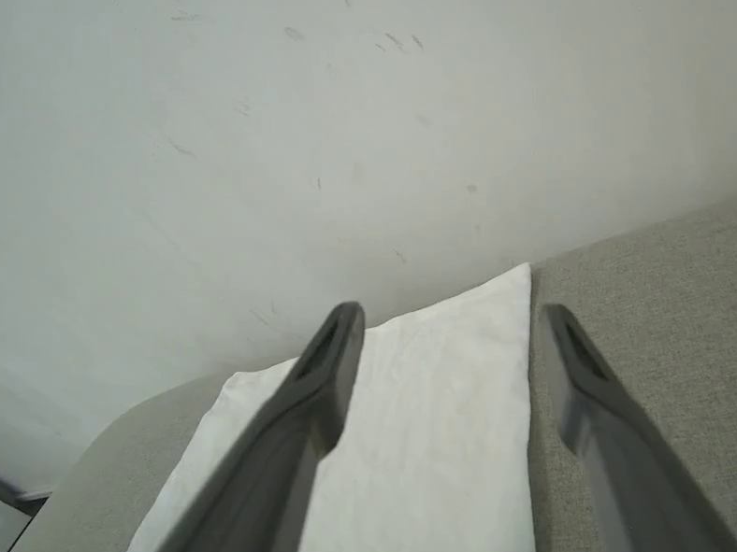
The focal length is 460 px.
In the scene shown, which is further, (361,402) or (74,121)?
(74,121)

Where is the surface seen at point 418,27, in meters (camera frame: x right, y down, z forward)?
(0.042, -0.216, 0.392)

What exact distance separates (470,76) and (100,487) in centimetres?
57.6

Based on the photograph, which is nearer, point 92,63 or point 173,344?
point 92,63

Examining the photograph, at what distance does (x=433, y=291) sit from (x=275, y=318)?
254mm

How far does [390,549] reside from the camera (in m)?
0.250

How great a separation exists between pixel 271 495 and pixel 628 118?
437 millimetres

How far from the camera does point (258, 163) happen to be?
0.539 m

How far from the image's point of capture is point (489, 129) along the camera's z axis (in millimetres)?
431

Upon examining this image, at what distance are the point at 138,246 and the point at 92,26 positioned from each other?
0.289 m

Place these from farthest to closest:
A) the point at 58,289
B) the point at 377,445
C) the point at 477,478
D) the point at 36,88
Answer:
the point at 58,289, the point at 36,88, the point at 377,445, the point at 477,478

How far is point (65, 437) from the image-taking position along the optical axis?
1.245m

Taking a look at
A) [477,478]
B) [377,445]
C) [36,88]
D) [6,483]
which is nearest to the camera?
[477,478]

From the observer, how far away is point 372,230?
0.556m

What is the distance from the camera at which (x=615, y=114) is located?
1.262ft

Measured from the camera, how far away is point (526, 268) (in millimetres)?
379

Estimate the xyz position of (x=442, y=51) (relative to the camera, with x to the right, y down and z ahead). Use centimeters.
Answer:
(6.4, -20.0, 39.9)

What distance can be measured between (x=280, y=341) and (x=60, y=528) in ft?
1.069

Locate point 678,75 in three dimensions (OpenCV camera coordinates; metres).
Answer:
(0.262, -0.172, 0.348)

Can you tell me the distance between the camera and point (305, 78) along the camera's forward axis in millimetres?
455

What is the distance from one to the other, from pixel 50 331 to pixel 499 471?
91.5cm

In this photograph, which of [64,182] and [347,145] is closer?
[347,145]

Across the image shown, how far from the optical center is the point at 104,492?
0.535 metres
